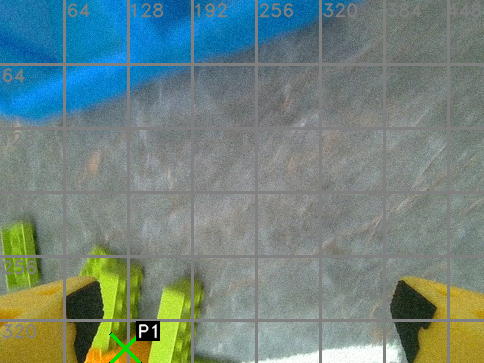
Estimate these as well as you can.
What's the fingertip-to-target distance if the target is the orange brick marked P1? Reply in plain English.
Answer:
Something like 0.208 meters.
